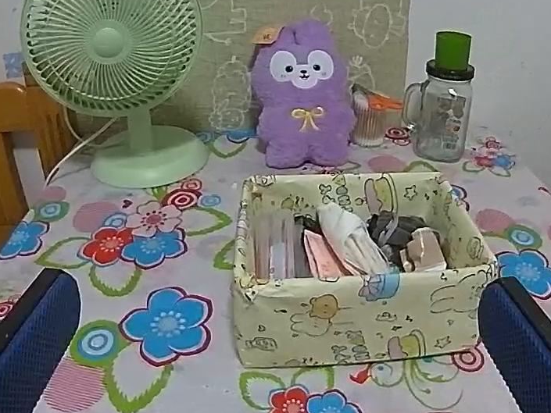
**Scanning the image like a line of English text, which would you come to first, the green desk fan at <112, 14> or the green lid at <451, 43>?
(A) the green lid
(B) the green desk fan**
B

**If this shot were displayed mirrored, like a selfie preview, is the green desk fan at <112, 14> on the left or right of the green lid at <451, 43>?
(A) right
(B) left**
A

